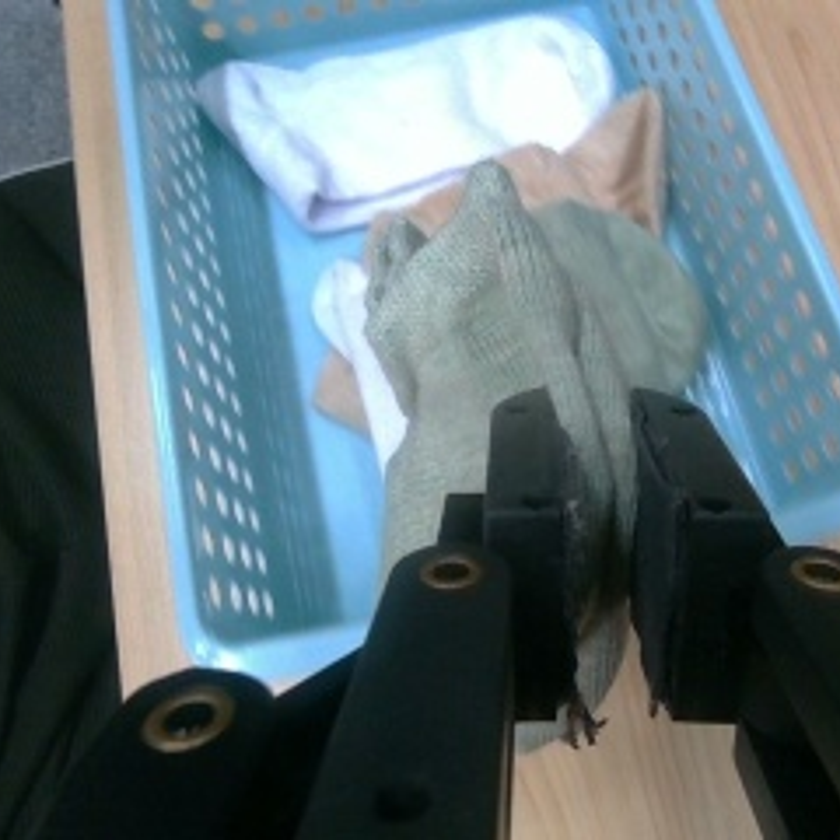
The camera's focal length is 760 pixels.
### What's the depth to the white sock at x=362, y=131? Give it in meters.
0.332

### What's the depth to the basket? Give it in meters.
0.289

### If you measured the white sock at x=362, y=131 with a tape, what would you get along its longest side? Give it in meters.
0.164

